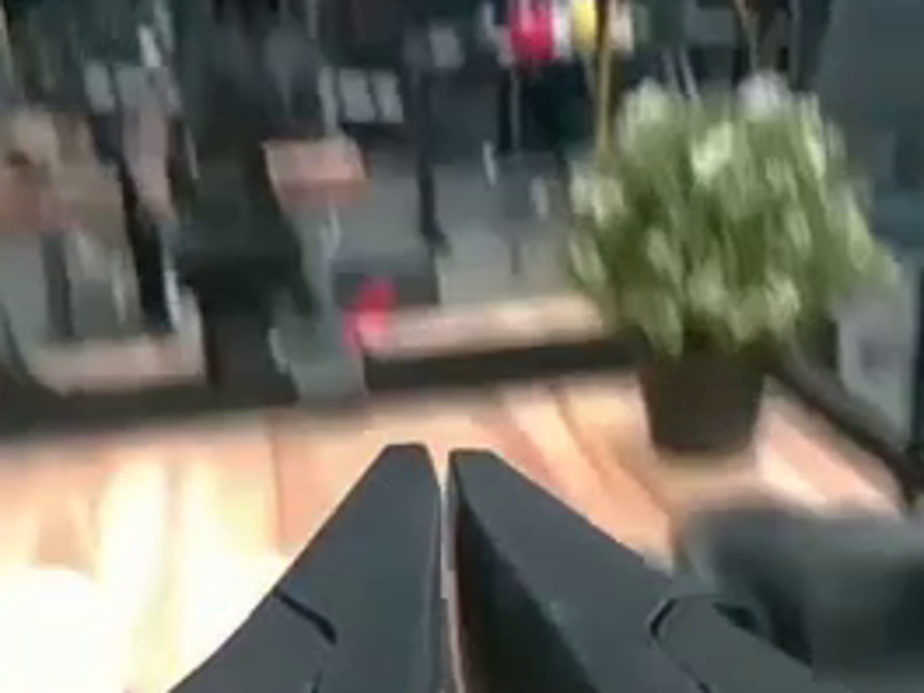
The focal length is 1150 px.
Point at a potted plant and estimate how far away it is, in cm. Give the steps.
Position in the image: (726, 250)
Edges: (598, 313), (856, 186)
Apparent size = sqrt((856 - 598)**2 + (313 - 186)**2) = 288 px
True size ~ 15.7 cm
Distance = focal length * true size / apparent size = 1150 * 15.7 / 288 = 62.7 cm
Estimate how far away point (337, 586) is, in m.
0.076
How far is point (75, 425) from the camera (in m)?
0.805
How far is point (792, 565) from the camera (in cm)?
40.3
